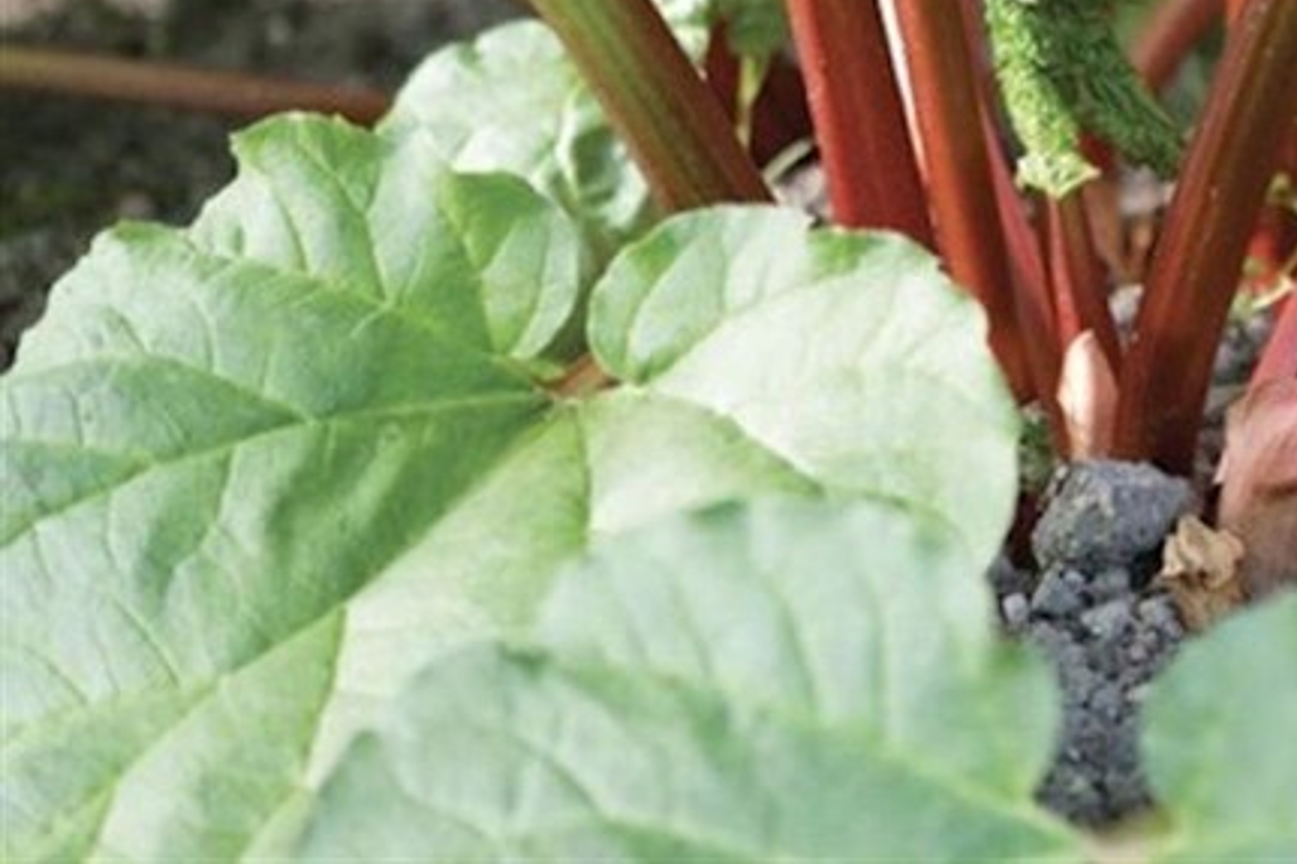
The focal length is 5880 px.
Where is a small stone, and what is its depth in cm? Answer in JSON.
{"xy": [1108, 513], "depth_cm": 176.4}
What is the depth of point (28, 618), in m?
1.641
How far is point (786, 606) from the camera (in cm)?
146.8
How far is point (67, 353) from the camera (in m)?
1.704
